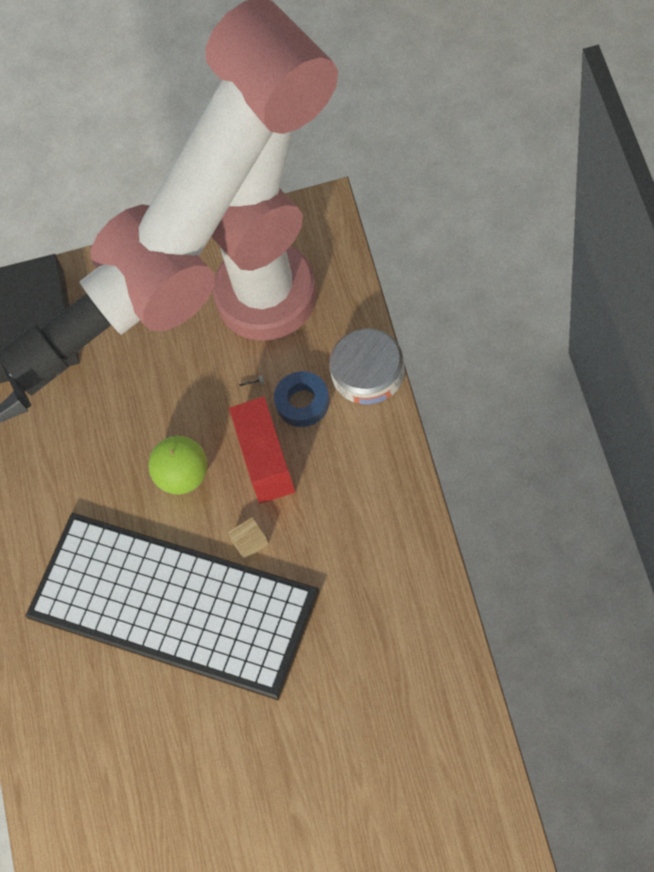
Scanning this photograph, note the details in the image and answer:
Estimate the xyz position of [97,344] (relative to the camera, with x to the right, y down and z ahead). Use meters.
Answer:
(-0.275, -0.110, 1.987)

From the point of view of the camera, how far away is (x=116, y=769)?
69.37 inches

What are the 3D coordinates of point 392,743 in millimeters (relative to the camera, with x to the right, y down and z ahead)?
(68, 323, 1741)

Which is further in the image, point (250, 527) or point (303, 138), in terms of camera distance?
point (303, 138)

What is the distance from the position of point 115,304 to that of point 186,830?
0.553 metres

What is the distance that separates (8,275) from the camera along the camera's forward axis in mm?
1993

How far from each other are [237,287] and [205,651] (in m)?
0.424

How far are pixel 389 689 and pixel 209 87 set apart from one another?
150.0cm

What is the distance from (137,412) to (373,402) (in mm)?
278

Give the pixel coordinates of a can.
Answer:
[367, 366]

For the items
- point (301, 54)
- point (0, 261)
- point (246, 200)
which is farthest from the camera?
point (0, 261)

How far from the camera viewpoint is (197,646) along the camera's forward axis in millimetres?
1792

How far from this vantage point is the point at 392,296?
2721 millimetres

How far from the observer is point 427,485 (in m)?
1.862

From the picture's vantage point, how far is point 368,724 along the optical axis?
1753 mm

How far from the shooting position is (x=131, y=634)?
180.7 centimetres

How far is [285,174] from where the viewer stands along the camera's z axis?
2.847m
